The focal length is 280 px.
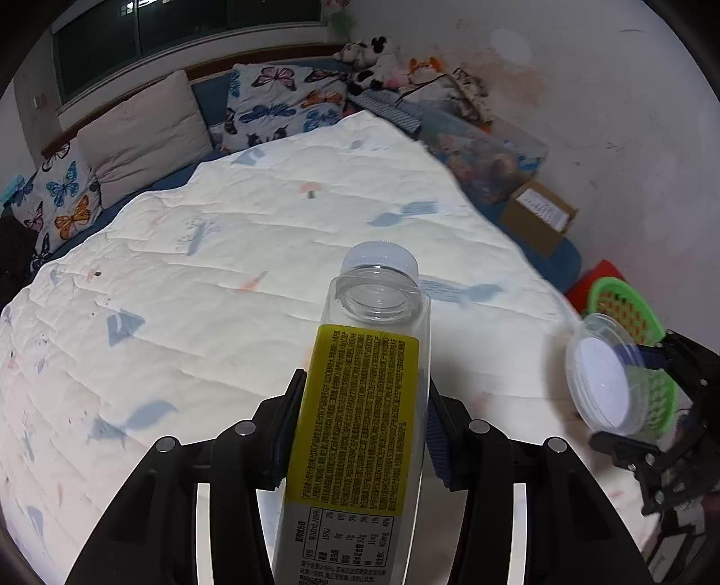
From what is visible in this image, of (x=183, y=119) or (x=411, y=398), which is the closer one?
(x=411, y=398)

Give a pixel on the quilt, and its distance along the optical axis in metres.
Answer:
(269,251), 0.237 metres

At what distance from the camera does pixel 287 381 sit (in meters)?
0.174

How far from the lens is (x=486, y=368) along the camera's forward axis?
0.187 meters

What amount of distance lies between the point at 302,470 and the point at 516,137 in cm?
116.9

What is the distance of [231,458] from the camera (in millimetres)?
62

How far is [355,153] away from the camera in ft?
1.075

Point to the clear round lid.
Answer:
[603, 383]

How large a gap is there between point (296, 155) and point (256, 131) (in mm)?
962

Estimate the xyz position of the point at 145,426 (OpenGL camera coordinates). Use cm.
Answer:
(-15.4, -8.7, -14.2)

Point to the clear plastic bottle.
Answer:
(360, 427)

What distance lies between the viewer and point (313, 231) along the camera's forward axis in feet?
0.832

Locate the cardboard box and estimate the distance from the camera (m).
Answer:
[537, 216], 0.659 m

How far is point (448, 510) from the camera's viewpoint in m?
0.132

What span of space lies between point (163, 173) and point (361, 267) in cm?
129.0

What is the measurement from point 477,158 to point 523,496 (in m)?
0.901

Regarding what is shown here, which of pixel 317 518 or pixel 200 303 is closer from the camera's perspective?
pixel 317 518

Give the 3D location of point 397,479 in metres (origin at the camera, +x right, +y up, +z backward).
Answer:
(0.011, -0.050, -0.069)

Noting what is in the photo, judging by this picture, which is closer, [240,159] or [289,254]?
[289,254]

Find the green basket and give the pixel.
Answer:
(630,315)

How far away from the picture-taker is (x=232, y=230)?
25.1 cm

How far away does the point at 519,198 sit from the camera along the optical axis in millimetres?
781
